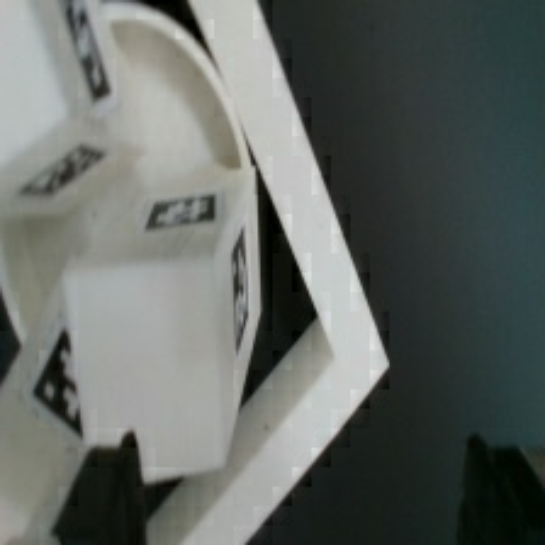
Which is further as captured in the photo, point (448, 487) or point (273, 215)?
point (448, 487)

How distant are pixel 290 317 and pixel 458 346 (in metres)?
0.102

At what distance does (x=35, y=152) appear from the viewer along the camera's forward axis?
90 mm

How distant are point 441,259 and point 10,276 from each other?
0.209 meters

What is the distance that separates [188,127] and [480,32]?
14.7 cm

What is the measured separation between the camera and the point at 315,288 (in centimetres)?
17.1

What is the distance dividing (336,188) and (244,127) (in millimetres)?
62

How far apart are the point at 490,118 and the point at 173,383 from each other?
184 mm

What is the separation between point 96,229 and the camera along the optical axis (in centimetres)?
17.5

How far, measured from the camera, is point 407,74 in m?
0.192

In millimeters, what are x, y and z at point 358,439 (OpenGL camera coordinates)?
(49, -57, -227)

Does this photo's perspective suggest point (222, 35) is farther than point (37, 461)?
Yes

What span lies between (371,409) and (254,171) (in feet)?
0.383

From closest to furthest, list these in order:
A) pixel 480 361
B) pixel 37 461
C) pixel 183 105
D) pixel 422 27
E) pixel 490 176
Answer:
1. pixel 37 461
2. pixel 183 105
3. pixel 422 27
4. pixel 490 176
5. pixel 480 361

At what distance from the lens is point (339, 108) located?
0.621ft

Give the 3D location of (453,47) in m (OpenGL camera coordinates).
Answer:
(0.089, 0.062, -0.193)

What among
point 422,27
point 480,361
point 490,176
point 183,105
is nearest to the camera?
point 183,105

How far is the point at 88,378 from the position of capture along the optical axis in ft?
0.314

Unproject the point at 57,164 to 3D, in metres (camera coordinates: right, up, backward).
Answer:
(-0.061, 0.016, -0.108)

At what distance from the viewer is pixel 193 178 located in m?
0.158

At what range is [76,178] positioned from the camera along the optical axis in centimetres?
13.1

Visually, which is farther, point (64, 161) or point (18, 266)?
point (18, 266)

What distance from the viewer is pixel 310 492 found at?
22.8 cm
